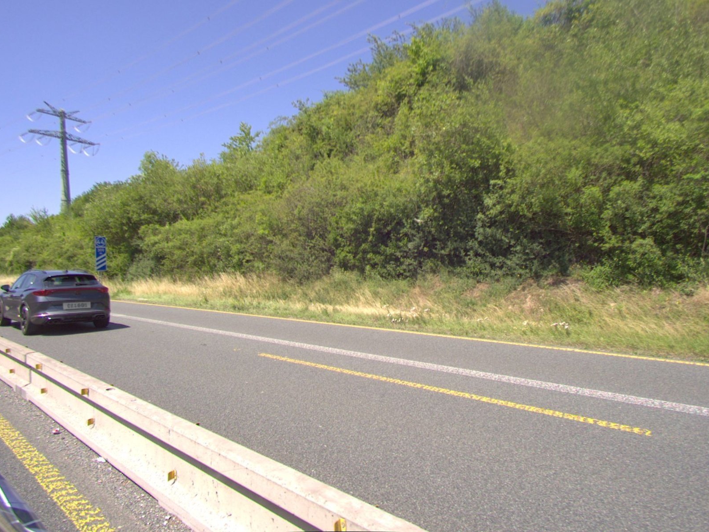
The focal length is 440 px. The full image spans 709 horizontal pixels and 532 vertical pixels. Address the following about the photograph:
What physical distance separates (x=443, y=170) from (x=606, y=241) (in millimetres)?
4747

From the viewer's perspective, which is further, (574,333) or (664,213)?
(664,213)

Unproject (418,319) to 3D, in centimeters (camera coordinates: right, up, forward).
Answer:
(158, -131, 1110)

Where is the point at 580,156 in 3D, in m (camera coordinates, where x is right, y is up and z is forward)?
(5.81, 2.75, 11.48)

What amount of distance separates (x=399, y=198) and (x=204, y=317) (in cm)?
741

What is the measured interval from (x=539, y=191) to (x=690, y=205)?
3185 millimetres

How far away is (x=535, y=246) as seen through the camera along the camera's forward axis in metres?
12.2

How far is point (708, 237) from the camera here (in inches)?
402

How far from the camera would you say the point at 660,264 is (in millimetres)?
10324

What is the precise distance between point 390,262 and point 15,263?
50920 millimetres

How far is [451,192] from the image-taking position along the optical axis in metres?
12.9

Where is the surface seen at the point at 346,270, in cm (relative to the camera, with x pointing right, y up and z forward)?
(-32, -16, 1694)

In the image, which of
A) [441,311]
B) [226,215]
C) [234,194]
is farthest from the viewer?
[234,194]

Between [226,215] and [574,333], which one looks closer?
[574,333]

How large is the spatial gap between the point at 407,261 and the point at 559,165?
5.44 meters

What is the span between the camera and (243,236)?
2183 cm

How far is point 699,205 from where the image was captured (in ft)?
32.3

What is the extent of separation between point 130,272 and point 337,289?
19.8m

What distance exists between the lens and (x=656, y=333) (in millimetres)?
8807

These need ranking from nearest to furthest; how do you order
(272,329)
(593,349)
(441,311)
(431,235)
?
1. (593,349)
2. (272,329)
3. (441,311)
4. (431,235)

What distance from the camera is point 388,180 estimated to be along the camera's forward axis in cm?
1593

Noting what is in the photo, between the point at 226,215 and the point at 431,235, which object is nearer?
the point at 431,235

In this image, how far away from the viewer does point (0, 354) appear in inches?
242
